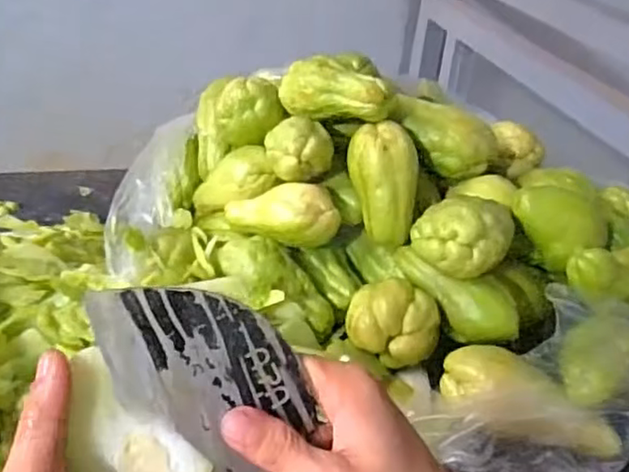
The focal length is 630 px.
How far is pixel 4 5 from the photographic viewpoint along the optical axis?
1.430 metres

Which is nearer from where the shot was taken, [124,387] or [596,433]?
[124,387]

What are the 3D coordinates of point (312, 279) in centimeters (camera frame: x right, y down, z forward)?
(-0.2, 4.2, 60.3)

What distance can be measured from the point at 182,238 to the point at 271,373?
321 millimetres

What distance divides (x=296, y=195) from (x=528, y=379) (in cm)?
25.2

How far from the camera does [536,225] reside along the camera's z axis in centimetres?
56.5

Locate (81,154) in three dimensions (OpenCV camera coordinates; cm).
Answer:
(-60.7, -21.2, 162.8)

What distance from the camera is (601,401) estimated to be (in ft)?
1.503

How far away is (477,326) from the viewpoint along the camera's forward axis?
530mm

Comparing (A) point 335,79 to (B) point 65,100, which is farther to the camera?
(B) point 65,100

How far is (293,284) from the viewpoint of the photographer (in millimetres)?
574

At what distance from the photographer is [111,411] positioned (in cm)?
28.3

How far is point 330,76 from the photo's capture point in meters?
0.588

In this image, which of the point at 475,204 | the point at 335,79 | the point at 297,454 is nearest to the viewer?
the point at 297,454

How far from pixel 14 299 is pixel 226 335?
29.4 cm

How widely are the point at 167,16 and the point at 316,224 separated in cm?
121.6

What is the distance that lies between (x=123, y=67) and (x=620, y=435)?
4.761ft

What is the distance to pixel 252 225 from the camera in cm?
59.4

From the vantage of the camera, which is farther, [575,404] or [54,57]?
[54,57]

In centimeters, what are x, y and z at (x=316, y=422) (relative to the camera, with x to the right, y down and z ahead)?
(0.1, 9.1, 30.7)

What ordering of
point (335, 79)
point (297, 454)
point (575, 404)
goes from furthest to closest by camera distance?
1. point (335, 79)
2. point (575, 404)
3. point (297, 454)

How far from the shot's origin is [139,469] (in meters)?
0.283

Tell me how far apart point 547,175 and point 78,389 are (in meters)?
0.556
